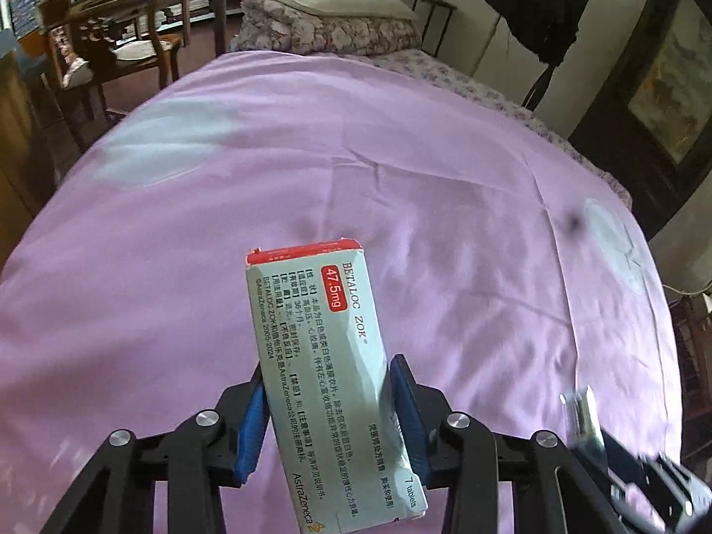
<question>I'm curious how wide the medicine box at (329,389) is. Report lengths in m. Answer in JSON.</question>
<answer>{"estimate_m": 0.04}</answer>
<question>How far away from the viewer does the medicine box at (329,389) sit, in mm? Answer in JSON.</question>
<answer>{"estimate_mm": 95}</answer>
